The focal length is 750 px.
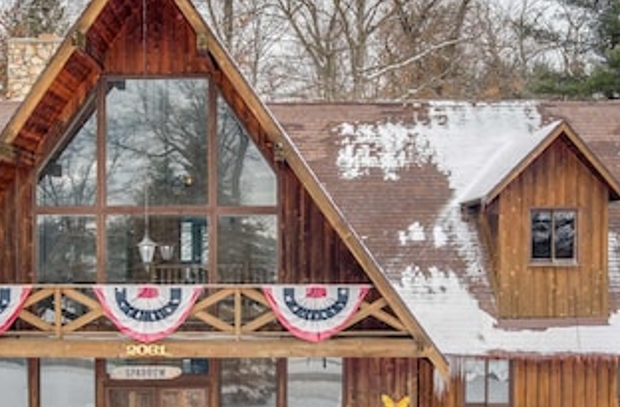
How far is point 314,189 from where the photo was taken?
10.5 metres

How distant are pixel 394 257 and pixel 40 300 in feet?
19.2

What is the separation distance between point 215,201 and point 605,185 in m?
6.40

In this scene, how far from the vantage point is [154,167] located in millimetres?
11700

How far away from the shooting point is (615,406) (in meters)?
12.3

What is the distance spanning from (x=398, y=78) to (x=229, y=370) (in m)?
17.3

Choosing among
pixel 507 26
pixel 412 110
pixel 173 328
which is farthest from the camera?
pixel 507 26

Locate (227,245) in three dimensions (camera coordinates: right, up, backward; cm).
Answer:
(-128, -66, -1164)

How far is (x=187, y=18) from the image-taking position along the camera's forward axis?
10.6m

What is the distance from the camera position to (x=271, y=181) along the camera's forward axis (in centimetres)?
1179

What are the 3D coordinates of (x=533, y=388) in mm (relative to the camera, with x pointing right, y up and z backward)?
(3698, -3062, -12266)

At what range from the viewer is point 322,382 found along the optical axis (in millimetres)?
11740

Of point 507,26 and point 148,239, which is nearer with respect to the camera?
point 148,239

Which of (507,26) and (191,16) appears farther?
(507,26)

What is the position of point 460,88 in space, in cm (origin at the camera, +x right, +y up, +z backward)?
(554, 422, -2832)

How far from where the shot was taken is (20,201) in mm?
11590

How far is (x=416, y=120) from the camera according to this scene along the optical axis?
15.4 meters

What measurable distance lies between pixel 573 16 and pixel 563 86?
312 cm

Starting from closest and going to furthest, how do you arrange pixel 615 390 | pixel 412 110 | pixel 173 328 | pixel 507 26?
pixel 173 328 < pixel 615 390 < pixel 412 110 < pixel 507 26

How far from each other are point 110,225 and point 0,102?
589cm

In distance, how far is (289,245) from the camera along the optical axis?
1171cm

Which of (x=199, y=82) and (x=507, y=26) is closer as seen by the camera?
(x=199, y=82)

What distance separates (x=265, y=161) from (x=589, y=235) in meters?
5.48
